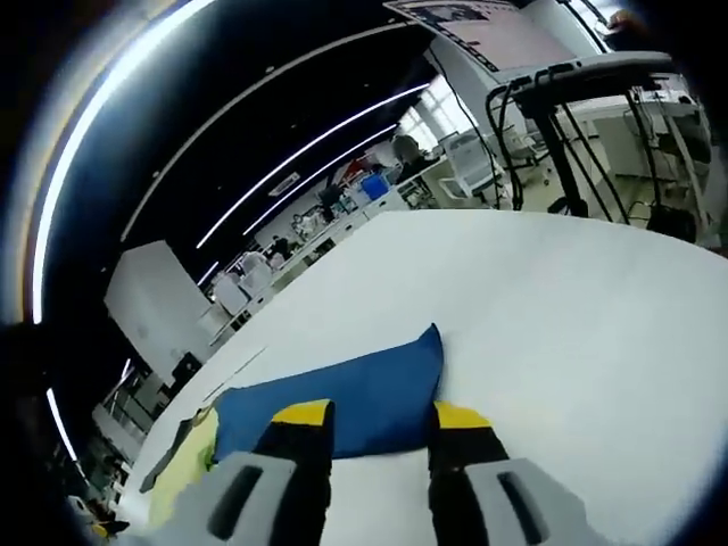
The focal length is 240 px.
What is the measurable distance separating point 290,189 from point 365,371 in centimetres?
611.4

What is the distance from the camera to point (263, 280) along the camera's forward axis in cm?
228.5

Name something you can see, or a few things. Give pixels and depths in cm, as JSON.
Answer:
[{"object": "black stand", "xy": [546, 125], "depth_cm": 29.3}, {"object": "blue sleeve", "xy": [353, 398], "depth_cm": 18.1}]

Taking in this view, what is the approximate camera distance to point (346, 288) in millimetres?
449

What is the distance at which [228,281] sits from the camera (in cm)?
219.1

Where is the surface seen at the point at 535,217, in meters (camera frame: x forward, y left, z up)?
(0.220, -0.178, 0.084)

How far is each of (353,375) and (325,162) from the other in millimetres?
6069

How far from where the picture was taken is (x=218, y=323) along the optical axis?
2235 millimetres

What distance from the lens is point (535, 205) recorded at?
6.423ft

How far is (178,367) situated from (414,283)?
302.8cm

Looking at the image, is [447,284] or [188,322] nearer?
[447,284]

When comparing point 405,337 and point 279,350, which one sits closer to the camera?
point 405,337

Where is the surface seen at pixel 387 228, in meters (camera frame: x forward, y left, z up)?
(0.680, -0.027, 0.185)

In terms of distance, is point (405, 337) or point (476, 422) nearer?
point (476, 422)

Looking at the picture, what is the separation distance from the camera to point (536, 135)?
2.19 metres

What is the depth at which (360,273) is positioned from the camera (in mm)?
465

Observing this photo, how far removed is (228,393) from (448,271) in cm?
46.8

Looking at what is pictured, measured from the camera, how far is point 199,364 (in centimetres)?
214.5
